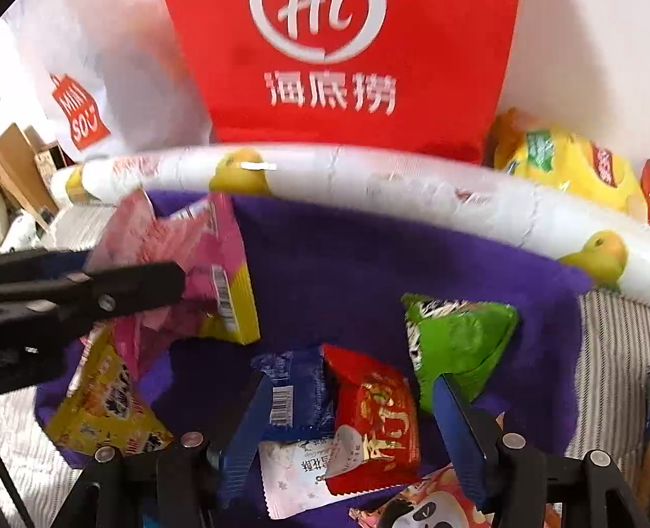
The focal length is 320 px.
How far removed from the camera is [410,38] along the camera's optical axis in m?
0.139

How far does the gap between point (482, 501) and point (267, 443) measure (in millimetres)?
112

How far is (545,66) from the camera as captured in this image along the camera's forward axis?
0.194m

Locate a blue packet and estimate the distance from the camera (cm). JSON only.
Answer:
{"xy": [296, 395], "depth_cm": 14.3}

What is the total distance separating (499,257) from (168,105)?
0.971ft

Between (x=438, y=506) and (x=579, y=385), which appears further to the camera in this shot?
(x=579, y=385)

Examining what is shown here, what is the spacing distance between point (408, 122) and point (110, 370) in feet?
0.753

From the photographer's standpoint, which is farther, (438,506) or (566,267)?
(566,267)

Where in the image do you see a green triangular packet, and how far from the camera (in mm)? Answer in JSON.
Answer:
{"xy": [454, 344], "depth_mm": 117}

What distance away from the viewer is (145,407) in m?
0.142

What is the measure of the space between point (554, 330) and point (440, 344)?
3.32 inches

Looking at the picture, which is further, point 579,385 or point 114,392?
point 579,385

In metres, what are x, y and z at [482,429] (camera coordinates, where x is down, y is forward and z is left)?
(0.046, 0.071, -0.044)

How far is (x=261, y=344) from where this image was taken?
186 mm

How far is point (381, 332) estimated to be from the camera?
0.594 ft

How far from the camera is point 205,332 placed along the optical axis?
7.10 inches

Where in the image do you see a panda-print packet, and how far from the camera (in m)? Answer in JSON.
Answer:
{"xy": [429, 527], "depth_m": 0.085}

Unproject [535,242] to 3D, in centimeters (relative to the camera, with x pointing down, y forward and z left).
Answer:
(-1.6, 15.8, -12.5)

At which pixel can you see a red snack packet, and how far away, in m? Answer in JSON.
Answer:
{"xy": [378, 415], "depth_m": 0.118}

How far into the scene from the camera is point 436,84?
0.159 metres

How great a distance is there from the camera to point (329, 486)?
9.5 centimetres

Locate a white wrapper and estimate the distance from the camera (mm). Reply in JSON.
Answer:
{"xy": [296, 476], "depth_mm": 126}
